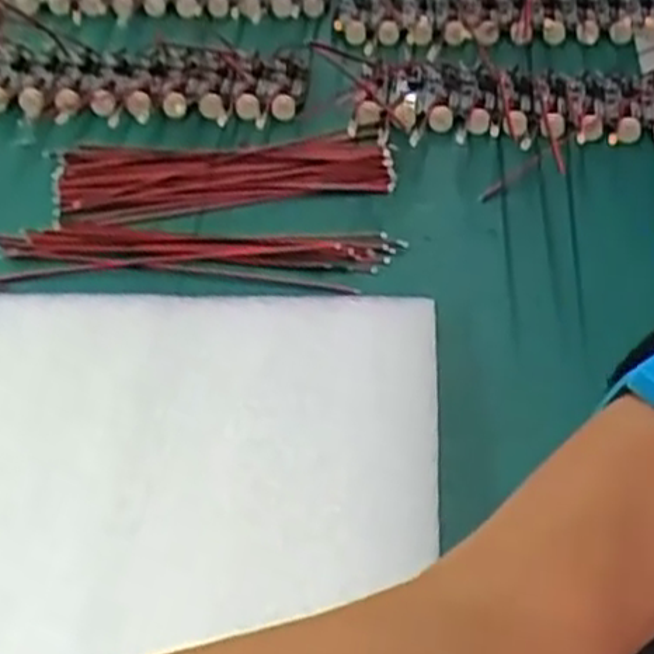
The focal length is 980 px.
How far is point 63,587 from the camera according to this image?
26.7cm

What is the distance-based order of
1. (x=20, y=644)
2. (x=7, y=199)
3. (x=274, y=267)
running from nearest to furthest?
(x=20, y=644)
(x=274, y=267)
(x=7, y=199)

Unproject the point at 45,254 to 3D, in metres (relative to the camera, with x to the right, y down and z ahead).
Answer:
(-0.105, -0.027, 0.375)

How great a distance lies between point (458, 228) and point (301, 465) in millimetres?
128

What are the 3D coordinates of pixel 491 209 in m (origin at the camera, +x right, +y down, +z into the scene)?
(0.064, -0.045, 0.376)

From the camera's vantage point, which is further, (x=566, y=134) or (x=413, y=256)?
(x=566, y=134)

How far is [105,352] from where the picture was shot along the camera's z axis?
1.063 ft

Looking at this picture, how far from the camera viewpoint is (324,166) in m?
0.400

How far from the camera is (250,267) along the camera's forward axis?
365 mm

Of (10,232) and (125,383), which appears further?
(10,232)

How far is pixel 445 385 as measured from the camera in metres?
0.317

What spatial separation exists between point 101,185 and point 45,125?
0.050 metres

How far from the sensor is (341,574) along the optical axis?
0.263 meters

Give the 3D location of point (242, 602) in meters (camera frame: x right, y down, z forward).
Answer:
(-0.022, 0.073, 0.259)

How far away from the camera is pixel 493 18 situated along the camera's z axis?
1.544ft

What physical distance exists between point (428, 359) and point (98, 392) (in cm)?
10.5

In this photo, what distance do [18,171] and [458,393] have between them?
215 mm

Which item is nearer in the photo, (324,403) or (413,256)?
(324,403)

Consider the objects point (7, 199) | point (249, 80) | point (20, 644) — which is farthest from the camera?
point (249, 80)

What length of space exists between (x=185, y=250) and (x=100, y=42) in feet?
0.507

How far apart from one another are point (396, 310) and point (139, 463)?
99mm

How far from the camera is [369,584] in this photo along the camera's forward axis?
261 mm

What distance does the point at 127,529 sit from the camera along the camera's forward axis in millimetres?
280
